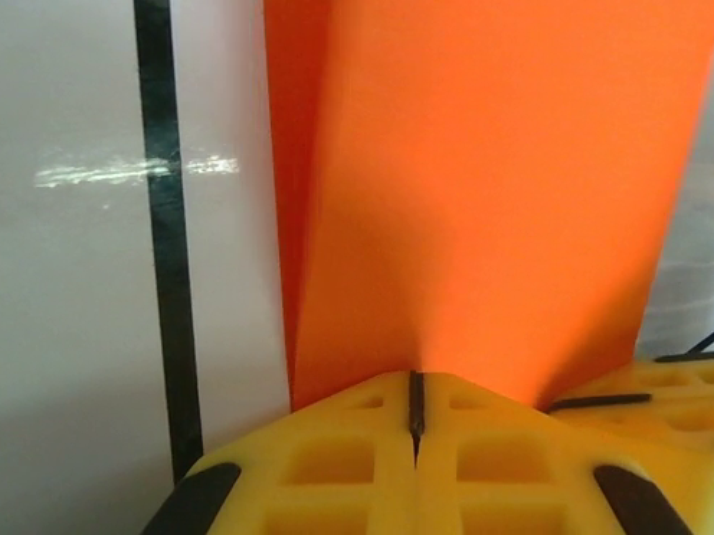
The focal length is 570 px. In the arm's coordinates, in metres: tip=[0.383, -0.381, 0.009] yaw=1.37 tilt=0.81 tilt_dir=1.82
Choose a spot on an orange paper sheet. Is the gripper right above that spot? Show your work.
Orange paper sheet: pixel (454, 49)
Going straight down, the gripper lands at: (402, 393)
Offset right in the picture ≈ 0.009 m
Offset up in the picture ≈ 0.058 m
Picture right, in the arm's axes = (cos(yaw), sin(yaw)) = (cos(1.37), sin(1.37)) = (0.199, 0.980)
Picture up, in the arm's axes = (-sin(yaw), cos(yaw)) = (-0.980, 0.199)
Move = offset right × picture right + offset up × picture up = 0.009 × (0.199, 0.980) + 0.058 × (-0.980, 0.199) = (-0.055, 0.020) m
Goal = tip + move = (0.383, -0.381) + (-0.055, 0.020) = (0.328, -0.361) m
Distance to move = √((-0.055)² + 0.020²) = 0.059 m
Lined up (within 0.02 m)? 0.059 ≥ 0.02, so no
